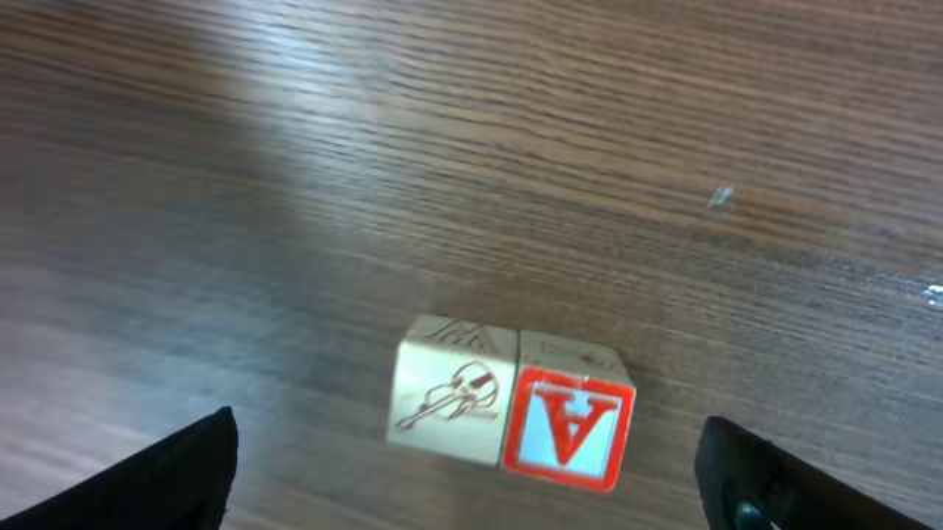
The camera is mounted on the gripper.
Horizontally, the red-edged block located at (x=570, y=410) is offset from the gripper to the right.
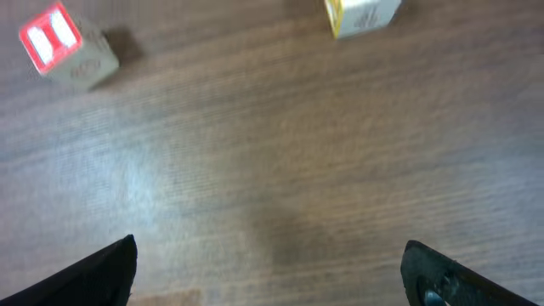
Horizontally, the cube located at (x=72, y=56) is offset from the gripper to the left.
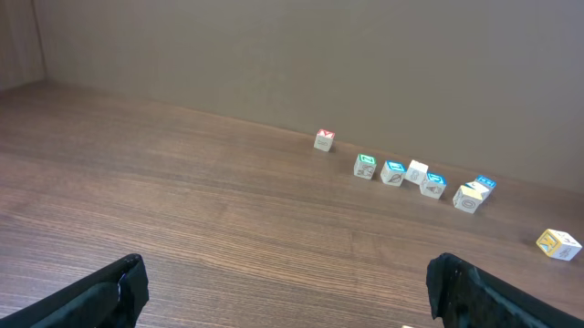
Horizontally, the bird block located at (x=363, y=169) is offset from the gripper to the right.
